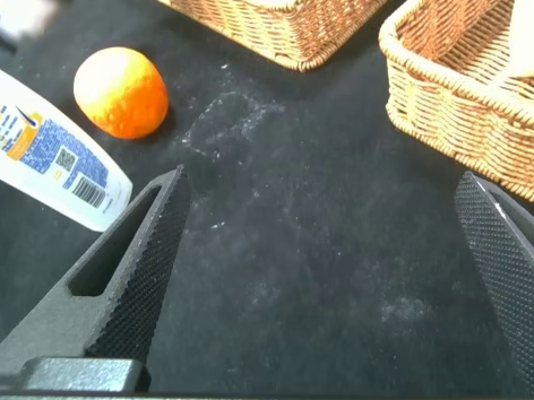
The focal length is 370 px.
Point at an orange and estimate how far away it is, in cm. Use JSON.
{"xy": [122, 93], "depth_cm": 30.0}
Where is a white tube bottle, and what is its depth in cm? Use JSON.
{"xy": [32, 146], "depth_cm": 23.4}
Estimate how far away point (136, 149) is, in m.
0.34
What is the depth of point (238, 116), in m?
0.33
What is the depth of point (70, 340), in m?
0.07
